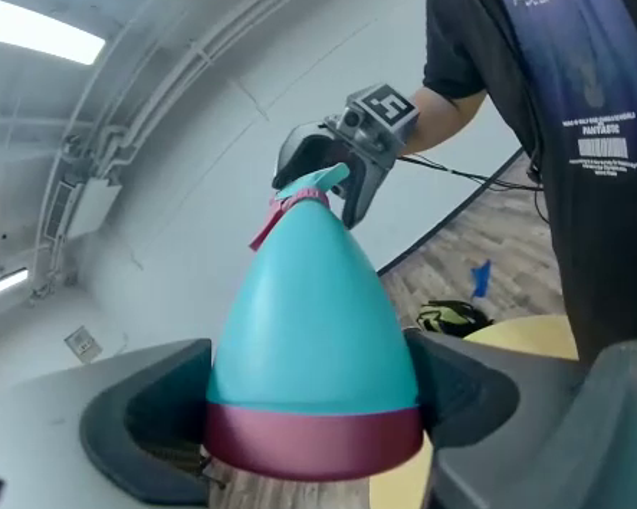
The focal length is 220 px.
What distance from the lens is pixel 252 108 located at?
6.360 ft

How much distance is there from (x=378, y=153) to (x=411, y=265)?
2277 mm

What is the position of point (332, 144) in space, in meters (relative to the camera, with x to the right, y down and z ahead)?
(0.019, -0.136, 0.247)

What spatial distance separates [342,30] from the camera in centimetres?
158.9

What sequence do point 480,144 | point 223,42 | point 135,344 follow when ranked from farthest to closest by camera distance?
point 135,344 → point 480,144 → point 223,42

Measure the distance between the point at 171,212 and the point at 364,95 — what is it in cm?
290.1

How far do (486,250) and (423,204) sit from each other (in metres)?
0.89

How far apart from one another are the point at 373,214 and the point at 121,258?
147.18 inches

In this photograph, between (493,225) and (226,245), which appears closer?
(493,225)

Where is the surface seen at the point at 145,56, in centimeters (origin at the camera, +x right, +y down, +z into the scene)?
(-170.2, -189.3, 121.7)

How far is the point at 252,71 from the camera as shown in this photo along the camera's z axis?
70.21 inches

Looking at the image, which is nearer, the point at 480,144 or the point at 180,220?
the point at 480,144

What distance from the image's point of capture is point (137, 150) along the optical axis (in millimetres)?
1730

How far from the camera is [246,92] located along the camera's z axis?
187.4 cm

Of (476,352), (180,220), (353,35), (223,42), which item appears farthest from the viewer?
(180,220)

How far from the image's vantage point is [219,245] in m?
2.51

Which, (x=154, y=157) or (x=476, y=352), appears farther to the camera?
(x=154, y=157)

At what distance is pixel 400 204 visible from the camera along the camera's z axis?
89.49 inches

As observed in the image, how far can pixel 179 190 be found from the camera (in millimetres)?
2276

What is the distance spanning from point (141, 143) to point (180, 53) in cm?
116.8

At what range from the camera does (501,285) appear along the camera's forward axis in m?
1.29

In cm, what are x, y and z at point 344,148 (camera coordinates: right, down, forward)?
(3.3, -12.9, 24.4)

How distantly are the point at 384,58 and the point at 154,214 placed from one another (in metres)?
3.37
